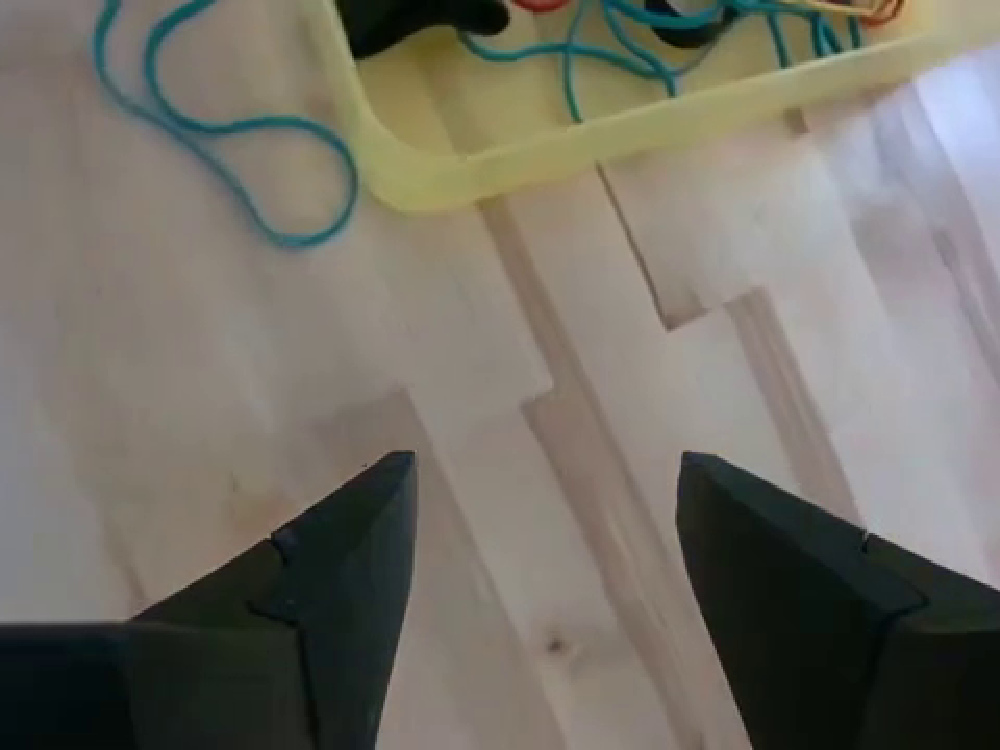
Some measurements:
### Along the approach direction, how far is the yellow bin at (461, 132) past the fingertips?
roughly 13.1 cm

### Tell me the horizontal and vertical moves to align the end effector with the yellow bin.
left by 2.2 cm, up by 5.2 cm

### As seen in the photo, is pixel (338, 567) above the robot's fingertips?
no

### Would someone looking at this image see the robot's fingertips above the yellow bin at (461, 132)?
no

